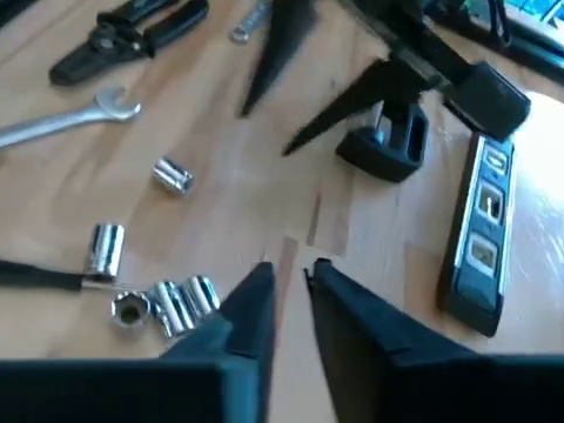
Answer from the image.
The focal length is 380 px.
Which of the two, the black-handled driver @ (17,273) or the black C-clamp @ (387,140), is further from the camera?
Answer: black C-clamp
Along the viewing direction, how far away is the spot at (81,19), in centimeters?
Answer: 28.3
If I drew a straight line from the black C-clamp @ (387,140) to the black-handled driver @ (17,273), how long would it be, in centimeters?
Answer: 25.8
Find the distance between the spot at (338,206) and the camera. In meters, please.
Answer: 0.275
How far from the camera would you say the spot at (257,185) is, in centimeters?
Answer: 25.9
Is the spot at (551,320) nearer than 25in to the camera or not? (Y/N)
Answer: Y
